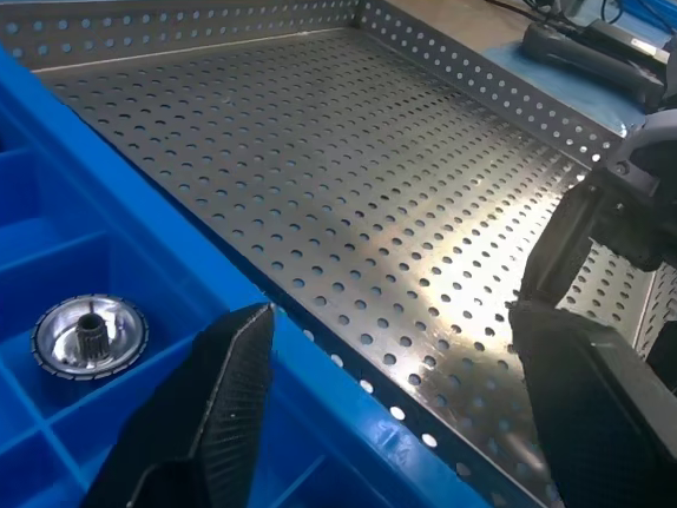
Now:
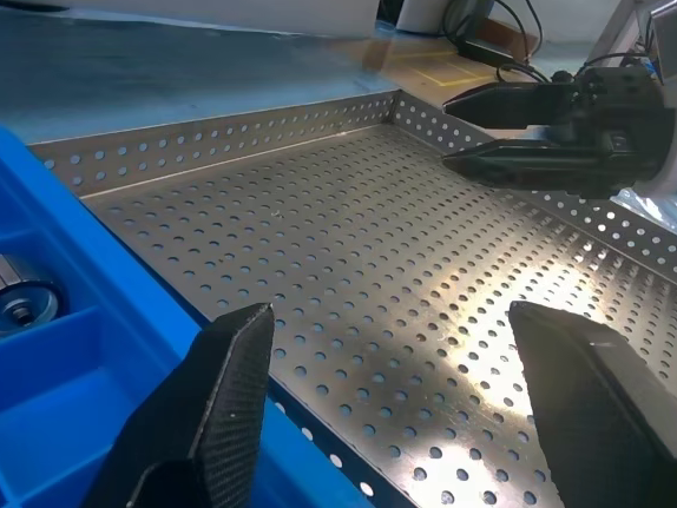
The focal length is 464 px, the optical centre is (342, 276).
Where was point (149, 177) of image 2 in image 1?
[96, 57]
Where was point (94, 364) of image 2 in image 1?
[32, 209]
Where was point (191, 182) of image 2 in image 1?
[140, 65]
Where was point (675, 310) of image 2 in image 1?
hidden
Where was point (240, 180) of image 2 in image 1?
[191, 67]
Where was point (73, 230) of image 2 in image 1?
out of view
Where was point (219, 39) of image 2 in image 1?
out of view
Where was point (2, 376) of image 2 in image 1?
out of view
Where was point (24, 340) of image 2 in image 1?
out of view
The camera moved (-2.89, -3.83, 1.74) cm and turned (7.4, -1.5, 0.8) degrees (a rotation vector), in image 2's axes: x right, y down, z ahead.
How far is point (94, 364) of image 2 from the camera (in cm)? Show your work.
Match in image 1: (32, 209)
Lens distortion: small
With the camera's turn undone = (32, 209) rotated by (-7.4, 1.5, -0.8) degrees = (52, 274)
Disparity in y = 274 - 364 = -90 px
Pixels from centre = 274 - 276 = -2 px
Depth = (focal length · move down - pixels from centre · move ahead) / disparity = (464 · (-3.83) - (-2) · 1.74) / (-90) = (-1777.12 - (-3.48)) / (-90) = -1773.64 / (-90) = 19.7 cm
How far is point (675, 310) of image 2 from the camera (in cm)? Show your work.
Match in image 1: hidden, so can't triangulate
Depth ≈ 38.2 cm
